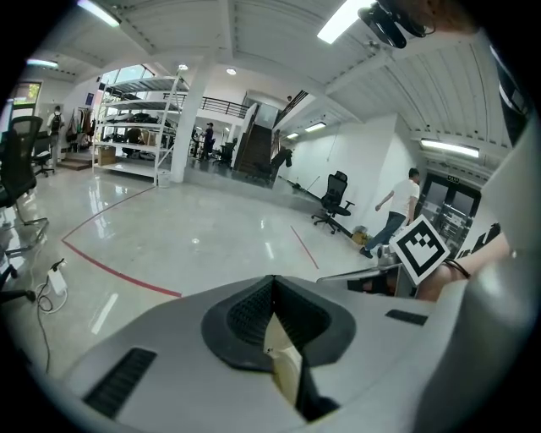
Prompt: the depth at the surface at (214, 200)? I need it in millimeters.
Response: 1969

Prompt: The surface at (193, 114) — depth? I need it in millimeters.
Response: 1802

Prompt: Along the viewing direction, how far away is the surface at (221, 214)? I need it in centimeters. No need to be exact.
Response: 161

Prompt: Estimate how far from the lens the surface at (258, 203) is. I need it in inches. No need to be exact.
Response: 98

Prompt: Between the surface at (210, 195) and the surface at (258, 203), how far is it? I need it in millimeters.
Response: 912

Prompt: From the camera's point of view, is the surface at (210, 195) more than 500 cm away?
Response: no

